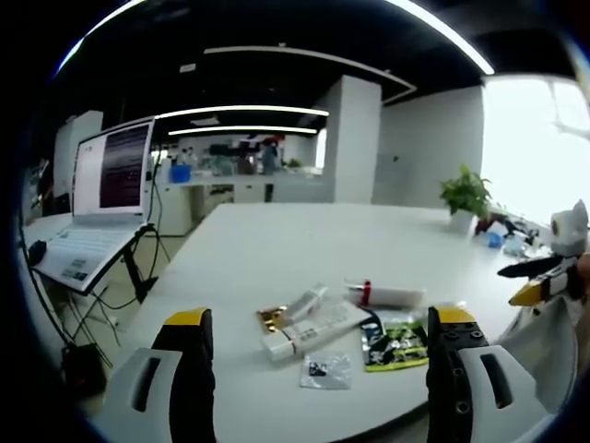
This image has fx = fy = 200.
Q: Give an estimate of the distance between the small gold-capped tube near (302, 306) and the green-black sachet near (397, 340).
(1) 35cm
(2) 17cm
A: 2
Q: which one is more distant the small gold-capped tube near (302, 306) or the long white tube near (312, 330)
(1) the small gold-capped tube
(2) the long white tube
A: 1
Q: Tell me how far into the scene the green-black sachet near (397, 340) sits, measured from the camera.
(1) 26cm
(2) 18cm
A: 1
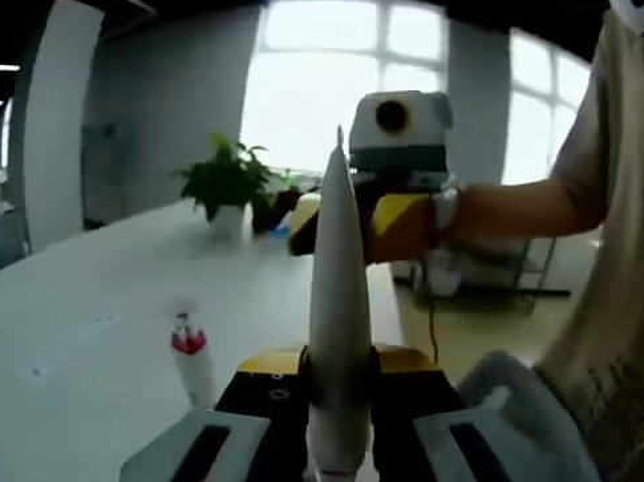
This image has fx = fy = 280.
Q: Give an estimate of the distance between the potted plant near (225, 181) and the red cap near (190, 351).
(1) 142cm
(2) 76cm
(3) 265cm
A: 2
Q: which one is more distant the white tapered tube near (339, 298) or the spot at pixel (213, 252)
(1) the white tapered tube near (339, 298)
(2) the spot at pixel (213, 252)
A: 2
Q: Tell me how far into the scene the red cap near (190, 351) sits, measured from the camera.
(1) 48cm
(2) 28cm
A: 2
